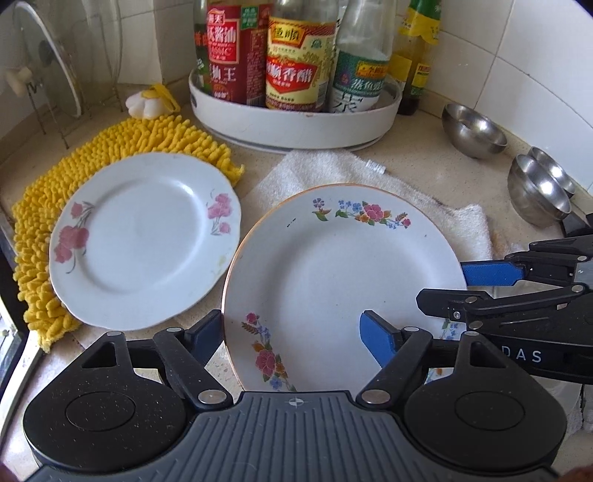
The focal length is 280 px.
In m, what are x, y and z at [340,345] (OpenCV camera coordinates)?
(0.025, 0.053, 0.147)

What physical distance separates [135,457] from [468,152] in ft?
1.475

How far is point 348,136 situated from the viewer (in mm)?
275

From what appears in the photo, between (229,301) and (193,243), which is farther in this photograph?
(193,243)

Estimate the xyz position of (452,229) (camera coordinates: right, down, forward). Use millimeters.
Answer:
(157, -21, 245)

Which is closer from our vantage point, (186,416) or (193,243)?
(186,416)

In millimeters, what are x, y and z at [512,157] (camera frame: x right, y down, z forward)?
(405, -173, 377)

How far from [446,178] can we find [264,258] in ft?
0.884

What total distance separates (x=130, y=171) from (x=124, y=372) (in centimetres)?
22.4

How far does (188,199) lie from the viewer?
0.730 feet

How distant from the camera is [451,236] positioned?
240 millimetres

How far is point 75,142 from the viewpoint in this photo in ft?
0.987

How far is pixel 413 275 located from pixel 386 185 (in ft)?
0.429

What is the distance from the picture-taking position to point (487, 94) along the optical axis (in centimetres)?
33.9

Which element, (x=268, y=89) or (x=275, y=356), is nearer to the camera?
(x=275, y=356)

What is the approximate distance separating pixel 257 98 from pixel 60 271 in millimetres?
250

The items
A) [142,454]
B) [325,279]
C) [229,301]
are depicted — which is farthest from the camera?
[325,279]

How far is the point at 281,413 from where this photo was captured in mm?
55

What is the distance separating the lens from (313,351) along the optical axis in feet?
0.471

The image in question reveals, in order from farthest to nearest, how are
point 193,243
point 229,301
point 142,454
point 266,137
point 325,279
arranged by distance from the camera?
1. point 266,137
2. point 193,243
3. point 325,279
4. point 229,301
5. point 142,454

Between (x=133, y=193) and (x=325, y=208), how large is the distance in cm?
17.5

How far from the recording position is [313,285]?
0.522 ft

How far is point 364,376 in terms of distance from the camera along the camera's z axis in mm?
142
